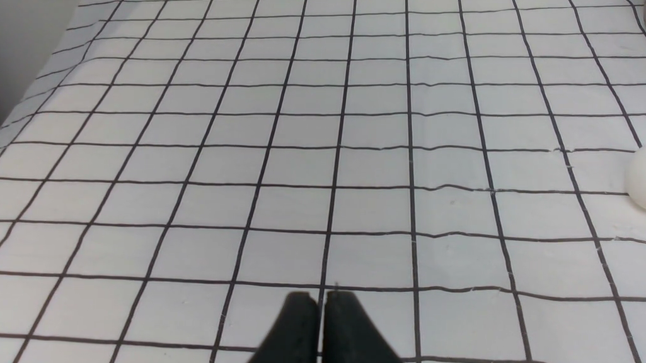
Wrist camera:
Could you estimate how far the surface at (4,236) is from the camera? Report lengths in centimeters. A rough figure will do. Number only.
31

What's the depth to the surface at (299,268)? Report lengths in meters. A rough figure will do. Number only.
0.29

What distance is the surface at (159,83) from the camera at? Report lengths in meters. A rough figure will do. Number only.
0.43

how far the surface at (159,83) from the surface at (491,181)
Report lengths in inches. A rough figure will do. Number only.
10

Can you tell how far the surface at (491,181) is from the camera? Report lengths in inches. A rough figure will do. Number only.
13

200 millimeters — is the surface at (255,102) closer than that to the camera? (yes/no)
No.

